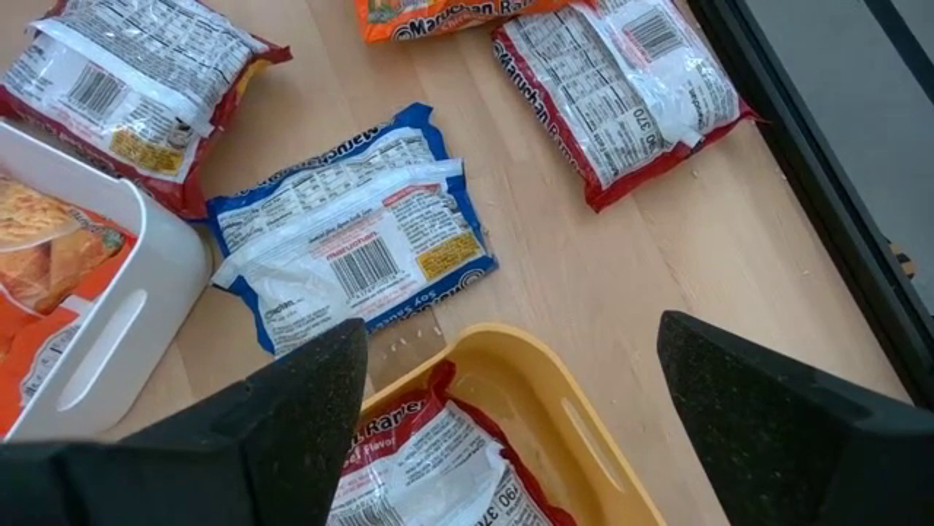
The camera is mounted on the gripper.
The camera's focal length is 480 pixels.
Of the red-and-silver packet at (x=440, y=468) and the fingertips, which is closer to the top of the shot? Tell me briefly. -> The fingertips are closer to the top edge than the red-and-silver packet at (x=440, y=468).
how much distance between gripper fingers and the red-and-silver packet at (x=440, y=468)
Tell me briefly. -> The straight-line distance between the gripper tips and the red-and-silver packet at (x=440, y=468) is 13.4 centimetres.
